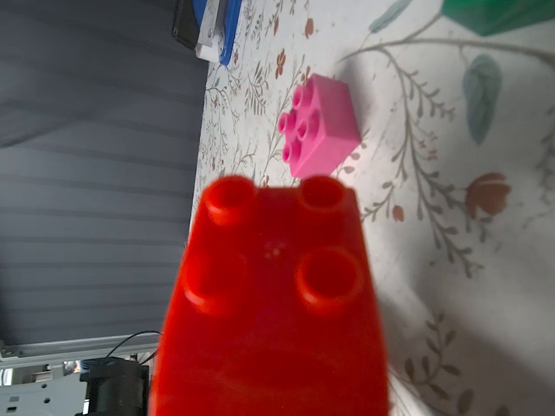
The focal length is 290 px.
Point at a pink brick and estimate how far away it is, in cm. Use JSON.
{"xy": [318, 127], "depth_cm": 12.2}
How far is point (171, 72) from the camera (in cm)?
44.1
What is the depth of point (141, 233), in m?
0.584
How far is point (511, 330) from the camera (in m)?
0.073
